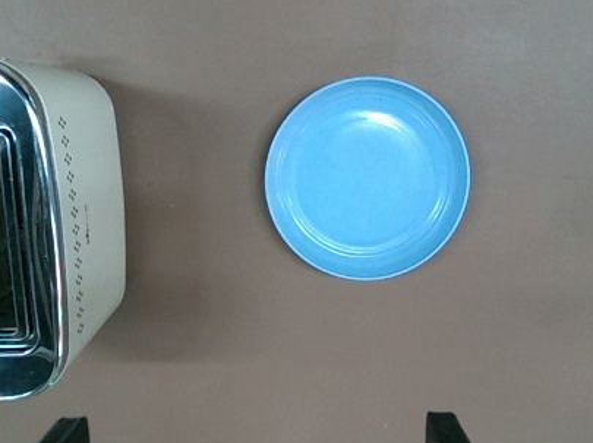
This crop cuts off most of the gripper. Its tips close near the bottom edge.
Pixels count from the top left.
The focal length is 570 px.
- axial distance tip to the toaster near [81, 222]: 10.8 inches
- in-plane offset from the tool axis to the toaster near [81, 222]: 6.1 inches left, 1.2 inches up
